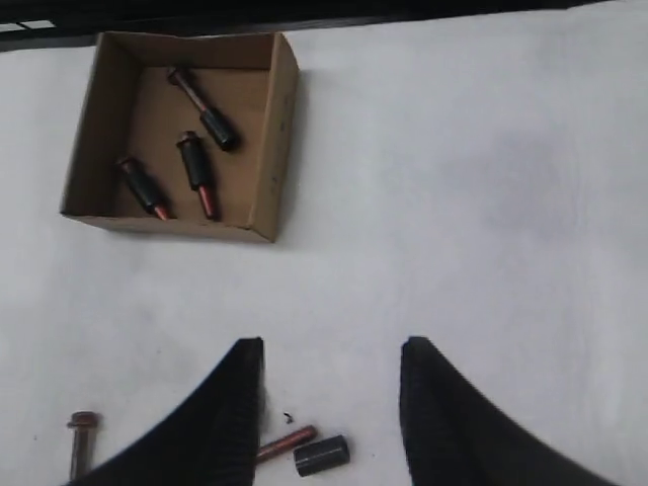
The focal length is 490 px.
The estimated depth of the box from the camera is 0.354 metres.
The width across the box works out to 0.156 metres.
